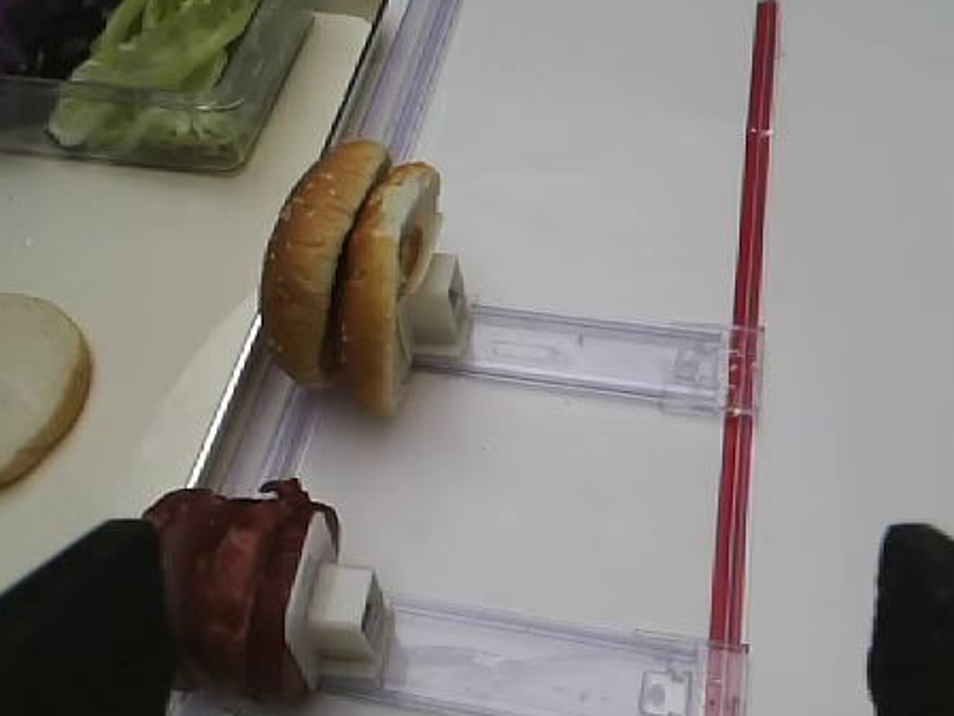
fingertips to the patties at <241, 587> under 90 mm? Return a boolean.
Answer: False
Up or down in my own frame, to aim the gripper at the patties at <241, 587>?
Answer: Down
